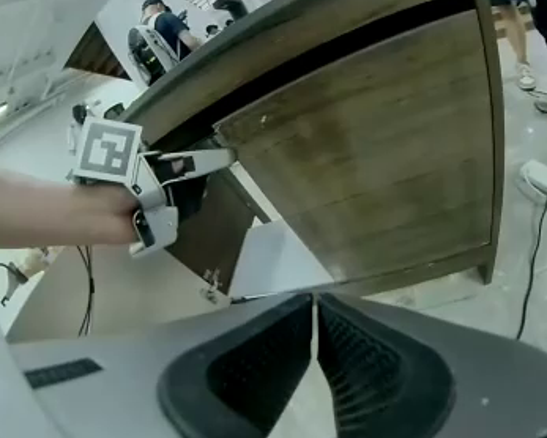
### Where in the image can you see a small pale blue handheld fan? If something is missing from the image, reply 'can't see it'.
can't see it

